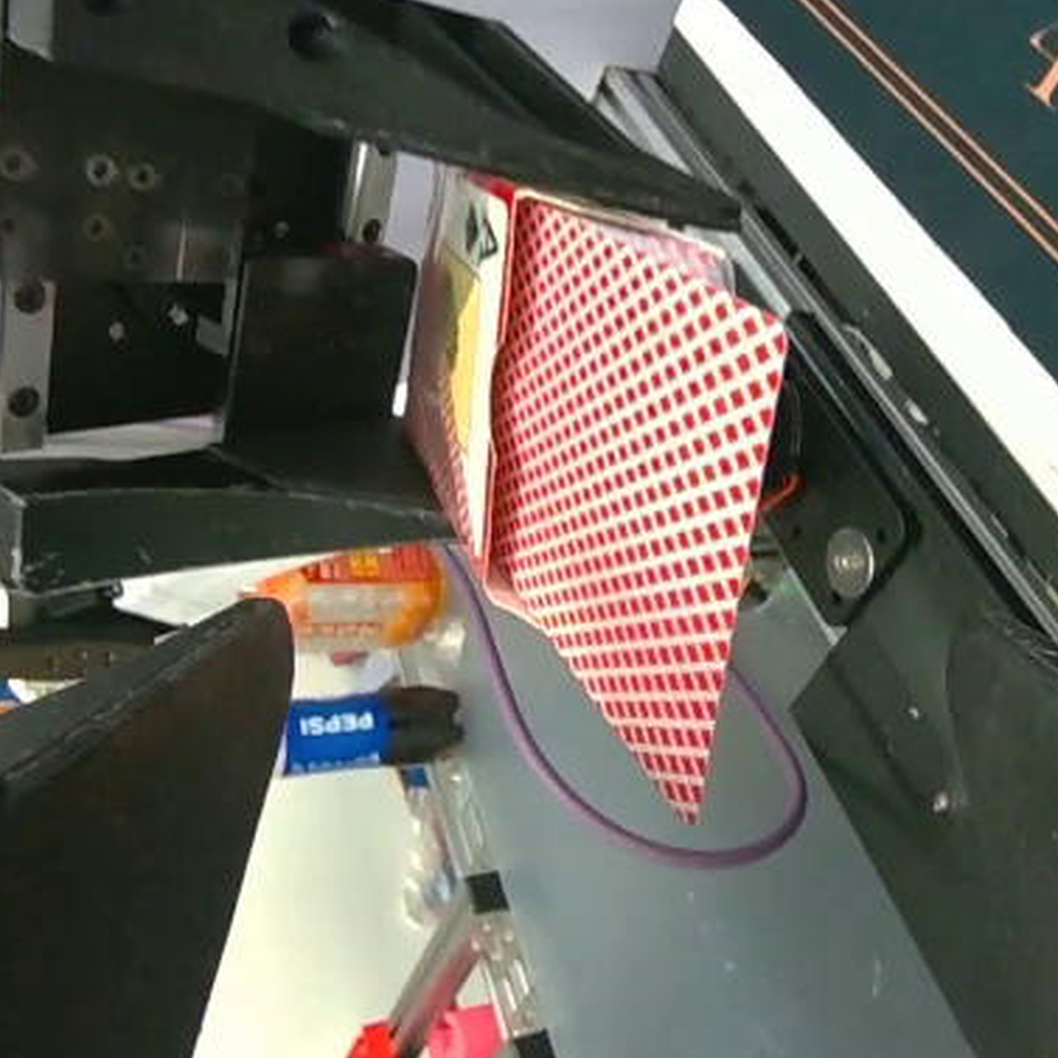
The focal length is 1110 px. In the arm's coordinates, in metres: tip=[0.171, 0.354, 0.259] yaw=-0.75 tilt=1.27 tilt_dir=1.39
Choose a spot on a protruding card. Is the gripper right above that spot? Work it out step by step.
Protruding card: pixel (627, 489)
Where the gripper would land: (620, 623)
Offset right in the image ≈ 0.008 m
Offset up in the image ≈ 0.017 m
Image right, in the arm's axes = (cos(yaw), sin(yaw)) = (cos(-0.75), sin(-0.75)) = (0.732, -0.682)
Image up, in the arm's axes = (-sin(yaw), cos(yaw)) = (0.682, 0.732)
Move = offset right × image right + offset up × image up = 0.008 × (0.732, -0.682) + 0.017 × (0.682, 0.732) = (0.017, 0.007) m
Target = tip + move = (0.171, 0.354) + (0.017, 0.007) = (0.188, 0.361) m
Length of the move = √(0.017² + 0.007²) = 0.018 m
Lined up (within 0.02 m)? 0.018 < 0.02, so yes
